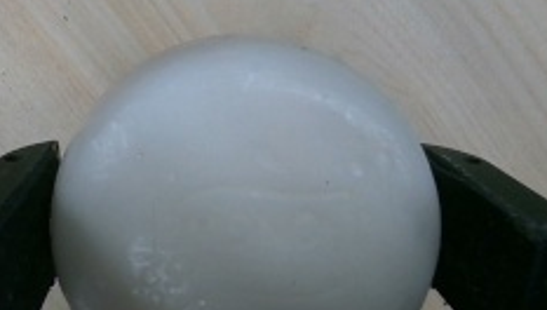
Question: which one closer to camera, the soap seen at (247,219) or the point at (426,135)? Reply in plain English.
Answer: In this photo, of the soap seen at (247,219) and the point at (426,135), the one closer to the camera is the soap seen at (247,219).

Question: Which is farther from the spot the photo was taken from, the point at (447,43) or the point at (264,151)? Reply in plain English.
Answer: Between the point at (447,43) and the point at (264,151), the more distant from the lens is the point at (447,43).

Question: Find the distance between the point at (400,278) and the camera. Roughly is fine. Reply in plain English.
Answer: The point at (400,278) lies at roughly 81mm from the camera.

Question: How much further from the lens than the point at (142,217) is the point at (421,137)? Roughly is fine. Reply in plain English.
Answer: The distance from the camera to the point at (421,137) minus the distance to the point at (142,217) comes out to 111mm.

